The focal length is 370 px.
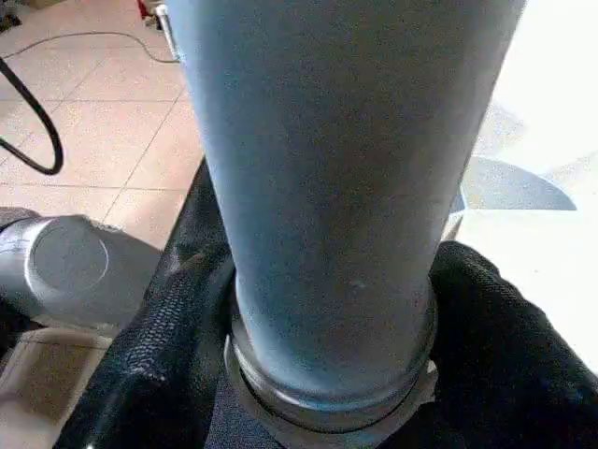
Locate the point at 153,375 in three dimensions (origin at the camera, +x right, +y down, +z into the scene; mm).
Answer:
(-25, 25, 63)

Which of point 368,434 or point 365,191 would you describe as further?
point 368,434

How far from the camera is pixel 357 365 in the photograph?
0.078 metres

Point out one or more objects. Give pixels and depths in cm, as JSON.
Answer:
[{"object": "tube", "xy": [337, 188], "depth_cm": 5.3}]

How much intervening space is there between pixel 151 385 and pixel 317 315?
31mm

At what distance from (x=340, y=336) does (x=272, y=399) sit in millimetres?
28

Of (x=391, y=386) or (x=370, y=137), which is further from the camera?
(x=391, y=386)

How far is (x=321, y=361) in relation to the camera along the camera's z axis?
0.077 meters

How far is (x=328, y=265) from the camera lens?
0.062 meters

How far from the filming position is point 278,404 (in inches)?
3.43

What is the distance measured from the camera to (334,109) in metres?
0.046

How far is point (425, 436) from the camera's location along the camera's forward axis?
0.460ft

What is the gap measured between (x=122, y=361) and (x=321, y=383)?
40 millimetres

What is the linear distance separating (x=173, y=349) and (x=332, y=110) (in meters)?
0.051

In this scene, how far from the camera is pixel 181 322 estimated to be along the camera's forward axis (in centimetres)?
7.3

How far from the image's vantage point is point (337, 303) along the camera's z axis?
6.7 centimetres

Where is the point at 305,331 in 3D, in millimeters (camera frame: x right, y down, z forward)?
(1, 20, 72)
